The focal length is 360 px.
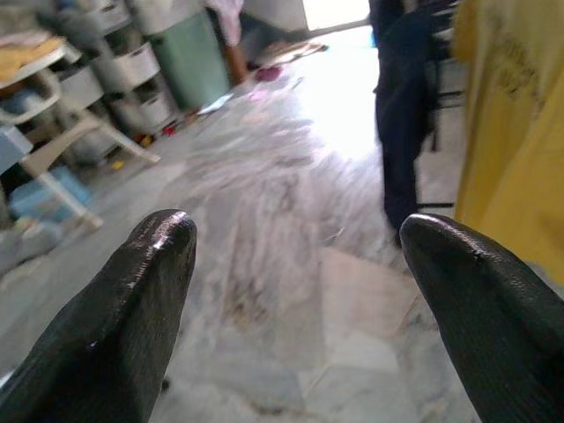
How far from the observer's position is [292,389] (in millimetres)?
860

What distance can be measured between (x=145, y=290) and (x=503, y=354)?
0.215ft

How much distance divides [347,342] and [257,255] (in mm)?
440

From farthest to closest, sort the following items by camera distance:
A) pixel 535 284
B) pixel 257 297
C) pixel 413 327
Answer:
1. pixel 257 297
2. pixel 413 327
3. pixel 535 284

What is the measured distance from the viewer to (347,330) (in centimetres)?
92.7

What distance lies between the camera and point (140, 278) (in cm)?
6.7

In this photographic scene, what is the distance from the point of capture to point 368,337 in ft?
2.954

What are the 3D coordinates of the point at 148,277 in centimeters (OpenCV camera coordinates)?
(-2.6, 1.3, 6.8)

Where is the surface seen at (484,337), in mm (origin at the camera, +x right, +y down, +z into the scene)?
(38, 24, 69)

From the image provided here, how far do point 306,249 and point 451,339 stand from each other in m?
1.101

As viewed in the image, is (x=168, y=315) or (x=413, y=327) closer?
(x=168, y=315)

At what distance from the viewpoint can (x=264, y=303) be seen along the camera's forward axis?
1.059 meters

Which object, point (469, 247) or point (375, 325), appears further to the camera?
point (375, 325)

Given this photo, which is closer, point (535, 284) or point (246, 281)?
point (535, 284)

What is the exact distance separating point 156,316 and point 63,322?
1.7cm

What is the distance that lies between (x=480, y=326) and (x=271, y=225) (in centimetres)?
124.9

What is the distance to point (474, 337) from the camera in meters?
0.072

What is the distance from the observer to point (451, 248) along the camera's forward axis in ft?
0.261

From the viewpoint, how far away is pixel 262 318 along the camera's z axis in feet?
3.359

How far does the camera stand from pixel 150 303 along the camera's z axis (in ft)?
0.226

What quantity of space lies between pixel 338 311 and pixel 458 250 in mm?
938

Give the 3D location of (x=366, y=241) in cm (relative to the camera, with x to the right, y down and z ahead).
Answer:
(25.8, 9.5, 113.7)

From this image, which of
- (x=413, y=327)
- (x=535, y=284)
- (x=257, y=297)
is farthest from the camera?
(x=257, y=297)
